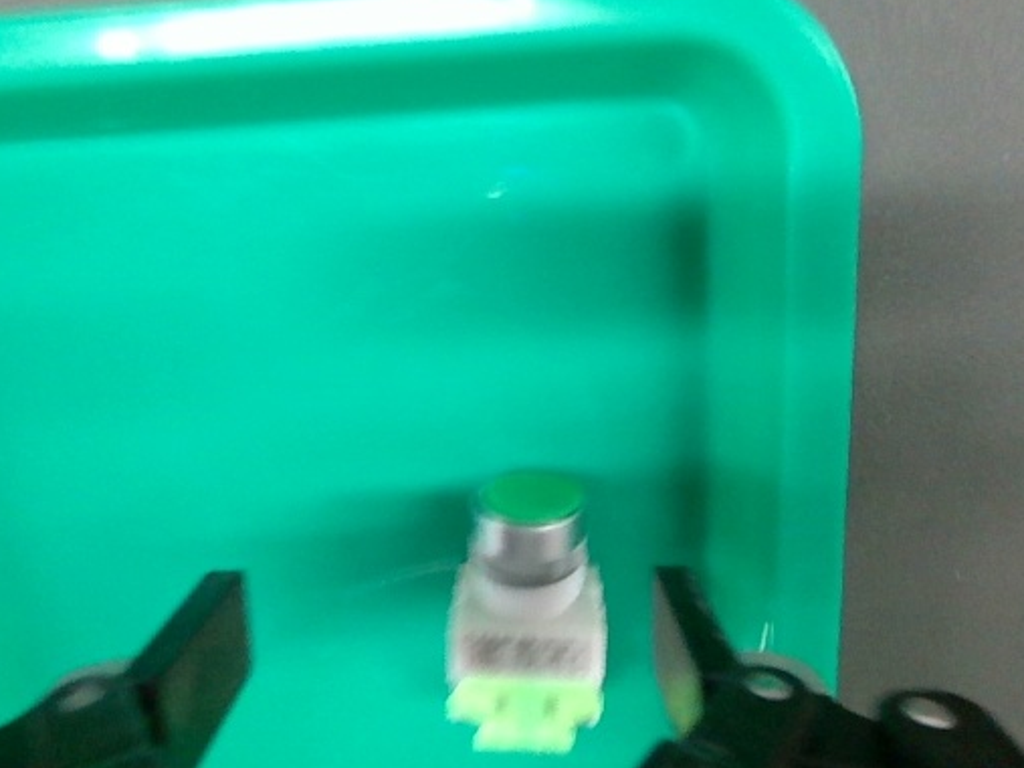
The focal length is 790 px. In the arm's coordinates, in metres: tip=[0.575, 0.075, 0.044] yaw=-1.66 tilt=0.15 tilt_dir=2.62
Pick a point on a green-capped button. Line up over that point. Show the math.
Green-capped button: pixel (532, 619)
Spot straight below the gripper: (466, 557)
Offset right in the image ≈ 0.016 m
Offset up in the image ≈ -0.012 m
Image right, in the arm's axes = (cos(yaw), sin(yaw)) = (cos(-1.66), sin(-1.66)) = (-0.089, -0.996)
Image up, in the arm's axes = (-sin(yaw), cos(yaw)) = (0.996, -0.089)
Move = offset right × image right + offset up × image up = 0.016 × (-0.089, -0.996) + (-0.012) × (0.996, -0.089) = (-0.013, -0.015) m
Goal = tip + move = (0.575, 0.075) + (-0.013, -0.015) = (0.562, 0.060) m
Length of the move = √((-0.013)² + (-0.015)²) = 0.01985 m
Lined up before the move (within 0.02 m)? 0.01985 < 0.02, so yes
